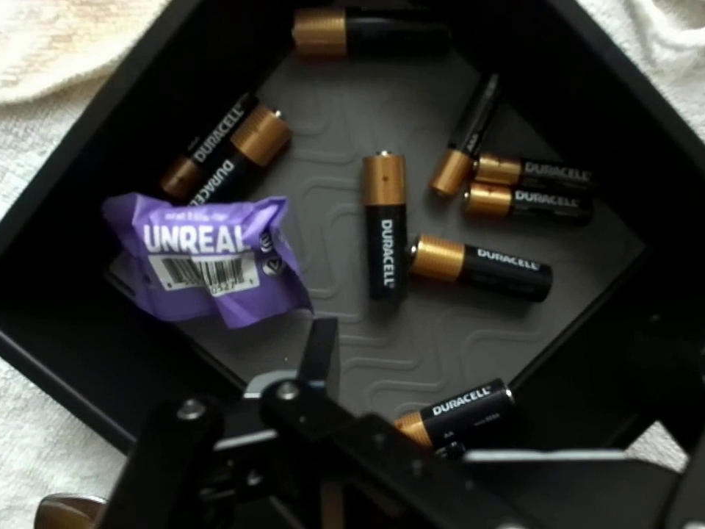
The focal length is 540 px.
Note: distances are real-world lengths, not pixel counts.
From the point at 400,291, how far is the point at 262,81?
0.272 ft

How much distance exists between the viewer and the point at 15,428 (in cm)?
21.3

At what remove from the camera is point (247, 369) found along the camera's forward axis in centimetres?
20.2

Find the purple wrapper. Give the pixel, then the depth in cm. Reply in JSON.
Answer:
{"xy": [214, 257], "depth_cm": 15.8}

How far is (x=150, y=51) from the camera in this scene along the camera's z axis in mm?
138

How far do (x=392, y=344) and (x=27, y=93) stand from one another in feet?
0.485

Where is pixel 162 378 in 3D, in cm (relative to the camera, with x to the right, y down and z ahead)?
(-6.2, 3.7, 18.0)

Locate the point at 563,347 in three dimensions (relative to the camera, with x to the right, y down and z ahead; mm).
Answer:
(77, 30, 193)

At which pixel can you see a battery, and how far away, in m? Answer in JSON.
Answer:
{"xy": [235, 162], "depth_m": 0.175}

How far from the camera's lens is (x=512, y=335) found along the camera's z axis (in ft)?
0.641

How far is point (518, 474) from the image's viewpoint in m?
0.087

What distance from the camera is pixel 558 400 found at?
17.9 centimetres

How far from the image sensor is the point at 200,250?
15.7cm

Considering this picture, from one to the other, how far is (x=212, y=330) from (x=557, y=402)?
0.124 m

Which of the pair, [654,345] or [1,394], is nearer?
[654,345]

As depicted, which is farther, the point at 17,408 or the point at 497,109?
the point at 17,408

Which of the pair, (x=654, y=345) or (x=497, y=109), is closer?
(x=654, y=345)

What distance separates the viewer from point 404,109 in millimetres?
180

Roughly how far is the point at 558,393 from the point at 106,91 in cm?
16.4
